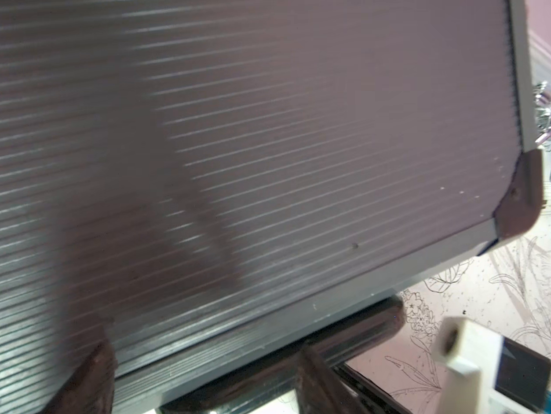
[request] Between point (364,273) and point (70,164), how far is it?
[A] 2.8 centimetres [B] 1.3 centimetres [C] 6.0 centimetres [D] 12.8 centimetres
[reply] [D]
[request] Between point (47,92) and point (412,298), how far is it?
[A] 32.5 centimetres [B] 45.8 centimetres
[reply] [A]
[request] Between point (92,260) and point (521,177), how far is it?
[A] 22.1 centimetres [B] 13.3 centimetres
[reply] [A]
[request] How far off is point (364,273) from whoever took this picture?
[A] 14.7 centimetres [B] 149.5 centimetres [C] 31.9 centimetres [D] 69.1 centimetres
[reply] [A]
[request] Is it the case that point (521,177) lies farther from the camera than point (412,298)?
[A] Yes [B] No
[reply] [B]
[request] I'd like the distance from the camera to point (70,164).
[A] 4.4 centimetres [B] 8.2 centimetres
[reply] [B]
[request] Estimate the distance from the camera to point (92,260).
[A] 3.1 centimetres [B] 14.9 centimetres [C] 5.2 centimetres [D] 8.8 centimetres
[reply] [D]
